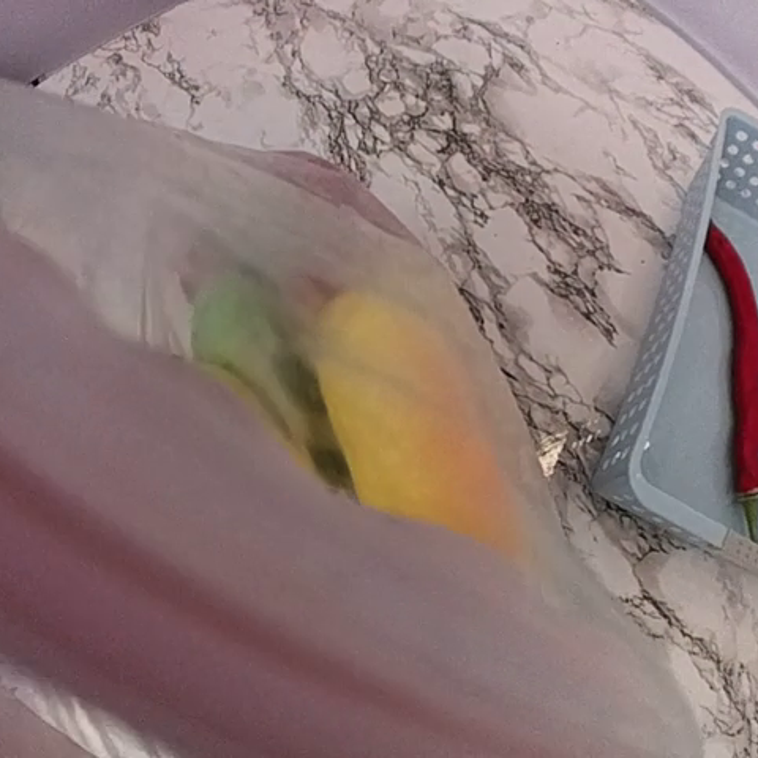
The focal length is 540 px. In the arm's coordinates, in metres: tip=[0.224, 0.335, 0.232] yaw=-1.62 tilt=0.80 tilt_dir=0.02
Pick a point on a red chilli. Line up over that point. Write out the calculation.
Red chilli: at (749, 351)
Where the gripper would land: (385, 585)
Gap right in the image ≈ 0.256 m
Gap up in the image ≈ 0.130 m
Image right, in the arm's axes = (cos(yaw), sin(yaw)) = (cos(-1.62), sin(-1.62)) = (-0.049, -0.999)
Image up, in the arm's axes = (-sin(yaw), cos(yaw)) = (0.999, -0.049)
Move = gap right × image right + gap up × image up = 0.256 × (-0.049, -0.999) + 0.130 × (0.999, -0.049) = (0.117, -0.262) m
New position = tip + move = (0.224, 0.335) + (0.117, -0.262) = (0.341, 0.073) m
Distance to move = √(0.117² + (-0.262)²) = 0.287 m
Lined up before moving (within 0.02 m)? 0.287 ≥ 0.02, so no
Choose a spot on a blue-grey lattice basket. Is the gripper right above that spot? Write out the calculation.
Blue-grey lattice basket: at (665, 466)
Where the gripper would land: (385, 585)
Gap right in the image ≈ 0.180 m
Gap up in the image ≈ 0.060 m
Image right, in the arm's axes = (cos(yaw), sin(yaw)) = (cos(-1.62), sin(-1.62)) = (-0.049, -0.999)
Image up, in the arm's axes = (-sin(yaw), cos(yaw)) = (0.999, -0.049)
Move = gap right × image right + gap up × image up = 0.180 × (-0.049, -0.999) + 0.060 × (0.999, -0.049) = (0.051, -0.183) m
New position = tip + move = (0.224, 0.335) + (0.051, -0.183) = (0.275, 0.152) m
Distance to move = √(0.051² + (-0.183)²) = 0.190 m
Lined up (within 0.02 m)? 0.190 ≥ 0.02, so no
